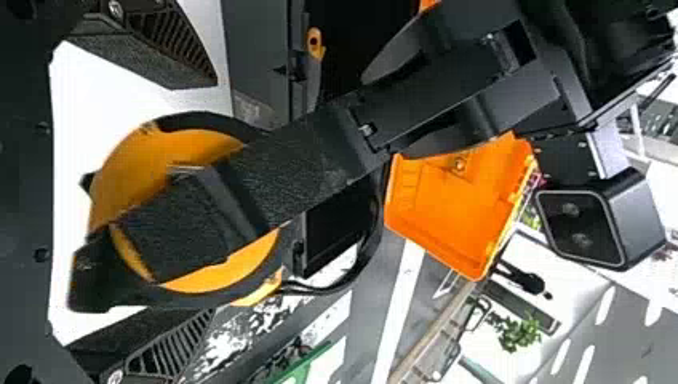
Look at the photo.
Tell me how far into the scene the point at (325, 367) sits, measured from the camera. Round it. Answer: 288 centimeters.
whether the point at (514, 360) is farther from the viewer than the point at (290, 106) Answer: Yes.
I want to know how far the point at (661, 341) is from the camera. Round it. Answer: 462 centimeters.
Which is nearer in depth, the point at (462, 199) or the point at (490, 56)? Answer: The point at (490, 56).
Tell me if the point at (344, 165) is nearer to the camera than 28 centimeters. Answer: Yes.
